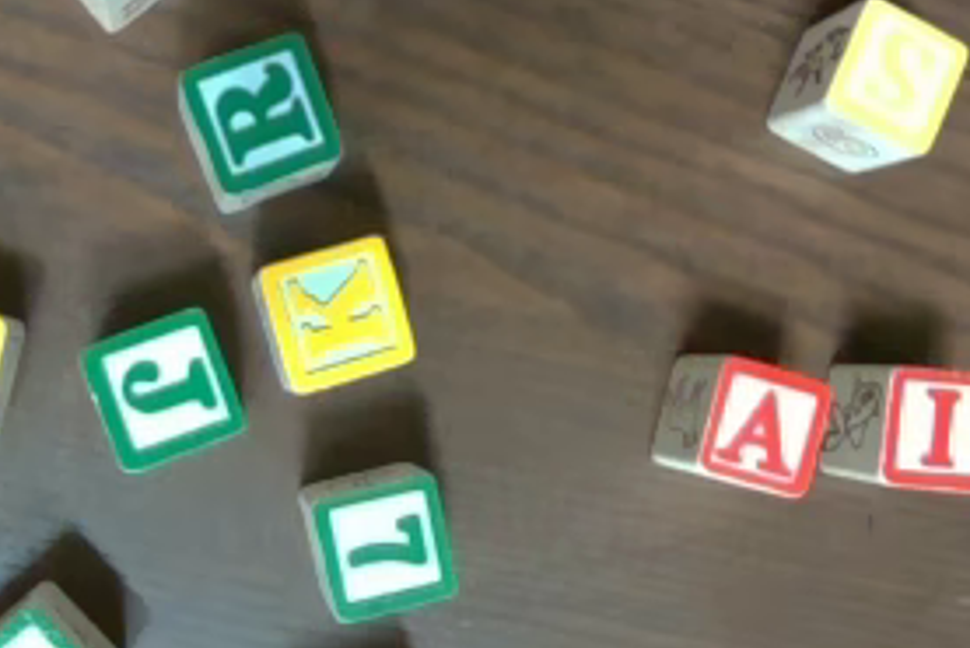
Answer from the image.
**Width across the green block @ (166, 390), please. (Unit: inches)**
I'd say 1.2 inches.

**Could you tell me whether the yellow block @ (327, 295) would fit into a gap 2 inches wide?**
yes

